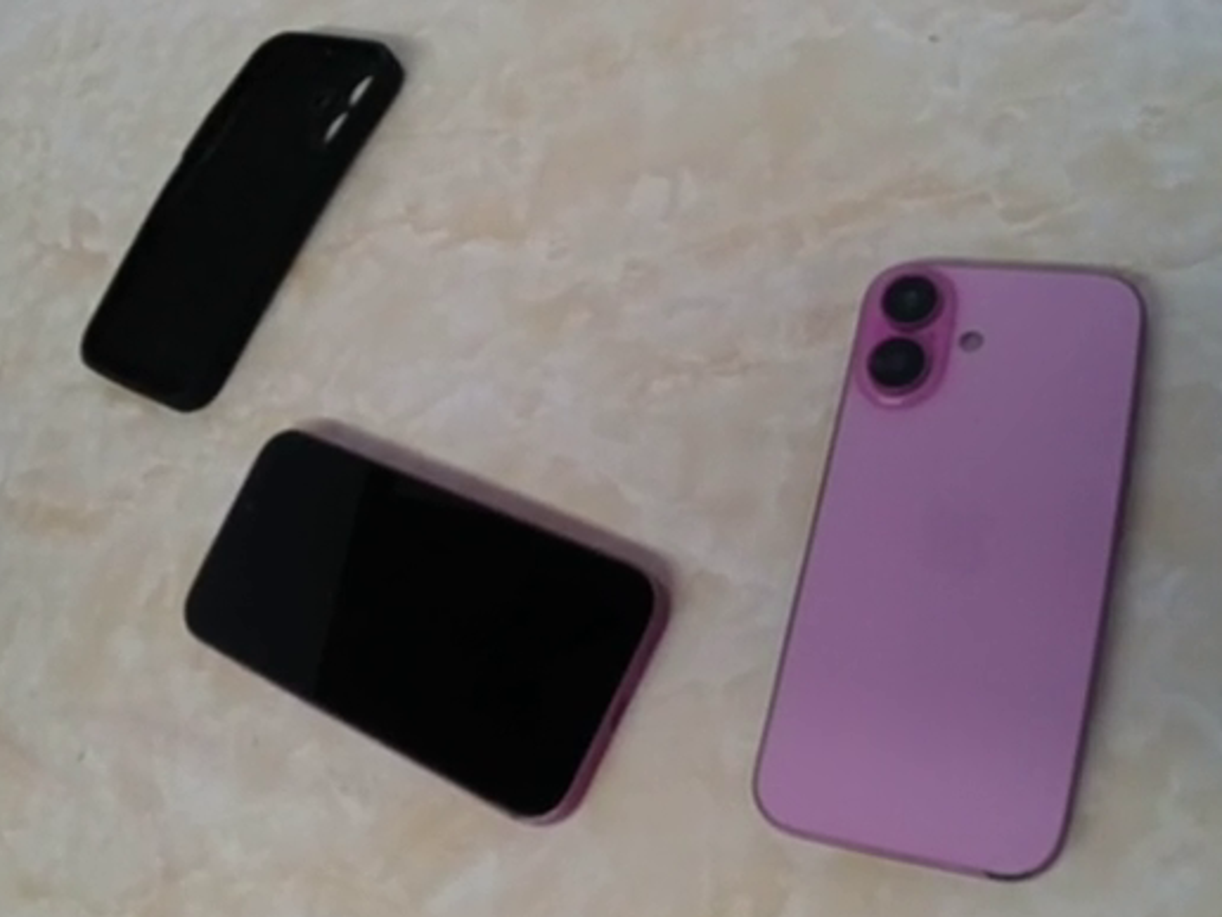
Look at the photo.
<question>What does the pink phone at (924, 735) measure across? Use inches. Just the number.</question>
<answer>2.8</answer>
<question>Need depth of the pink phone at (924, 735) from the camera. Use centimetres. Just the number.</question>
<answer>26.1</answer>
